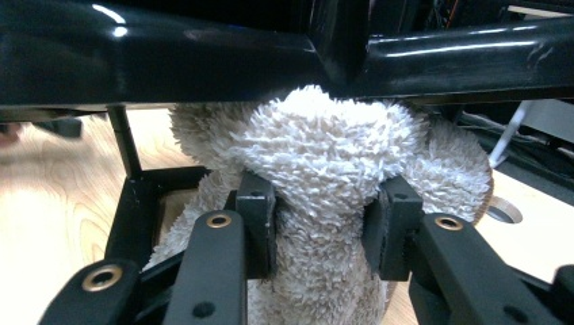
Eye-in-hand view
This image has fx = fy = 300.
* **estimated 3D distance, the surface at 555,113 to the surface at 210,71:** 1.727 meters.
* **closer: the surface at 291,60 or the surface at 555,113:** The surface at 291,60.
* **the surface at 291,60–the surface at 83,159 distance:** 0.395 meters.
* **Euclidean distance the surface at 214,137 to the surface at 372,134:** 0.048 meters.
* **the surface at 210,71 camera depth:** 0.073 meters.
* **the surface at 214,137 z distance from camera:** 0.093 meters.
